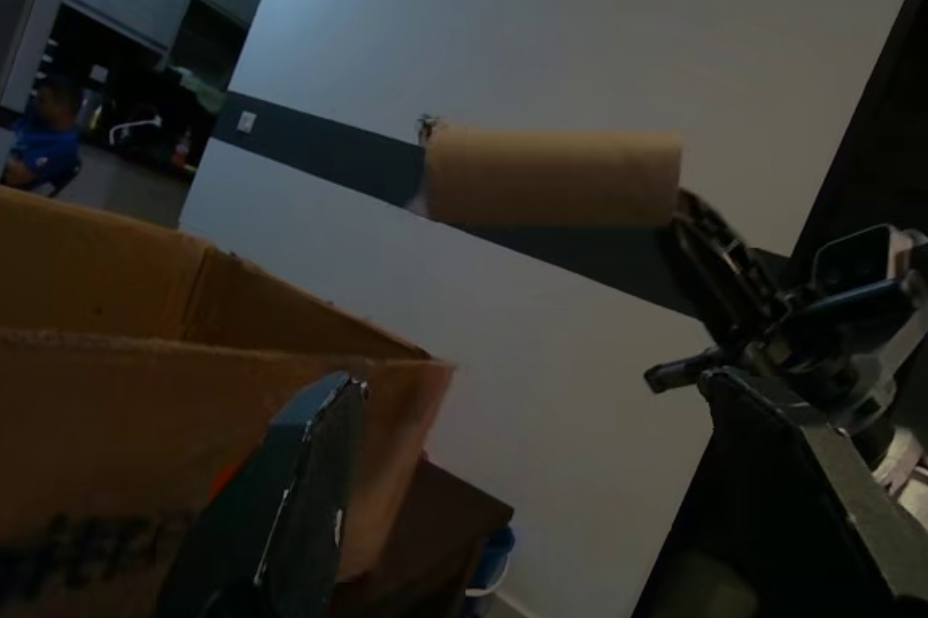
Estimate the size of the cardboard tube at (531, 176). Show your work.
Physical span ≈ 9.6 cm
Edge pixels: (427, 173), (677, 182)
Span in pixels = √((677 - 427)² + (182 - 173)²) = 250 px
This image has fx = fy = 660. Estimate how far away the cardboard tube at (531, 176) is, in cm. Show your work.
Distance = focal length × physical span / span in pixels = 660 × 9.6 / 250 = 25.3 cm
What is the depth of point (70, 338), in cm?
21.5
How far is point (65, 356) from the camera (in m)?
0.213
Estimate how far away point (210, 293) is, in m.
0.582
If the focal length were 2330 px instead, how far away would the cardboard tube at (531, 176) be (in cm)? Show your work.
Distance = focal length × physical span / span in pixels = 2330 × 9.6 / 250 = 89.5 cm
